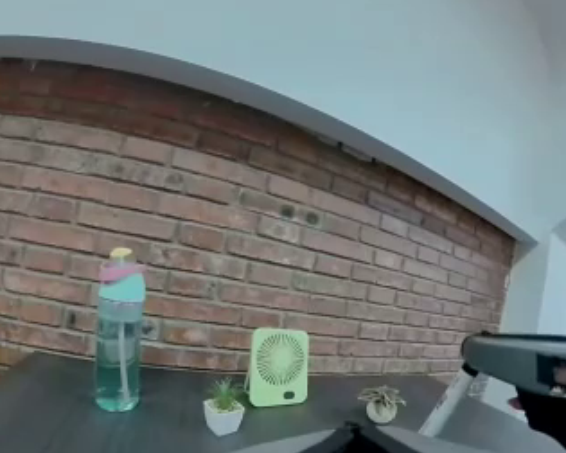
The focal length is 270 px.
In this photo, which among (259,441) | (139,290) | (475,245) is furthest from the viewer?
(475,245)

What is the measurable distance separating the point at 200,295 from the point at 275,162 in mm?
393

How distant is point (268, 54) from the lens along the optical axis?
2.106ft

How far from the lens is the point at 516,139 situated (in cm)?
90.3

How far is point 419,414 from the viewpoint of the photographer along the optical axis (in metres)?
0.490

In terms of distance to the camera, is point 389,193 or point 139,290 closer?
point 139,290

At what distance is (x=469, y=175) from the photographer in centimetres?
78.5

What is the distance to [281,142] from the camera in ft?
2.527

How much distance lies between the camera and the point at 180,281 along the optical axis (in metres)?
0.665

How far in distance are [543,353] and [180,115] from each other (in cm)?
81.8

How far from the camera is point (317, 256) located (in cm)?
76.3

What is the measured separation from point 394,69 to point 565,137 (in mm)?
1024

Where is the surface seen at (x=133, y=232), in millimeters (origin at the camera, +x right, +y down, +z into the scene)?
(-354, 3, 654)

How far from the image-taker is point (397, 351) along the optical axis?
0.797 metres

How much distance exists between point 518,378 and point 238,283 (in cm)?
64.7

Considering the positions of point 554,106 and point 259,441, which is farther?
point 554,106

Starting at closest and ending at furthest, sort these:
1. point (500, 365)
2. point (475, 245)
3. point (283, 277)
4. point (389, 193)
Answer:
1. point (500, 365)
2. point (283, 277)
3. point (389, 193)
4. point (475, 245)

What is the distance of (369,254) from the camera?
0.808m

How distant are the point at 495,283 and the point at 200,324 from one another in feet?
3.969

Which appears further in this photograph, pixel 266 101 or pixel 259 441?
pixel 266 101

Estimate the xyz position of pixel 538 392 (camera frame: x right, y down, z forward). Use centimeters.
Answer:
(15.3, 9.7, 9.6)

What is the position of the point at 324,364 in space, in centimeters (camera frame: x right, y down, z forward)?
(10.8, 40.3, 72.8)

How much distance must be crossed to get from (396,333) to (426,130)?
66.9cm
